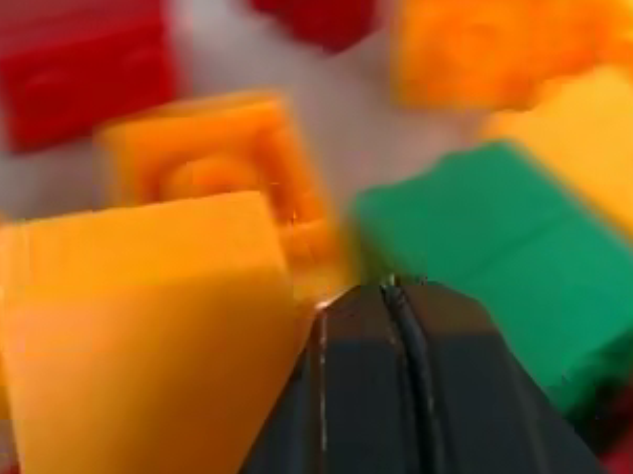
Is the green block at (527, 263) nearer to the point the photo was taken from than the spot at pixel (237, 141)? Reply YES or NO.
YES
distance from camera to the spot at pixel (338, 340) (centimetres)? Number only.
7.4
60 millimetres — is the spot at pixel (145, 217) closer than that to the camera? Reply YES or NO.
NO
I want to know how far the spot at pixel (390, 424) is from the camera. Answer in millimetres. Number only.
65
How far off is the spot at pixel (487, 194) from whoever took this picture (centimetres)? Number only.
12.7
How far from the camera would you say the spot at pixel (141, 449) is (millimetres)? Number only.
94
